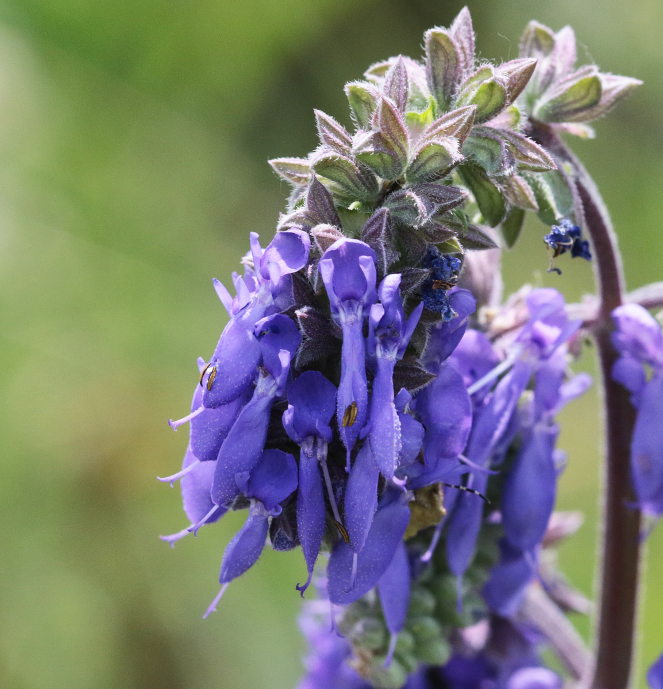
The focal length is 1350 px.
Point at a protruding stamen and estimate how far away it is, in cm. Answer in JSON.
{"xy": [327, 479], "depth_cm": 12.1}
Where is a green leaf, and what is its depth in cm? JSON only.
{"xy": [441, 65], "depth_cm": 13.7}
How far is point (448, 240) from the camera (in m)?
0.127
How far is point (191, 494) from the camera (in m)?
0.132
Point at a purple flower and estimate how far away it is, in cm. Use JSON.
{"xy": [351, 314], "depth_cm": 12.0}
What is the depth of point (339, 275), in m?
0.119
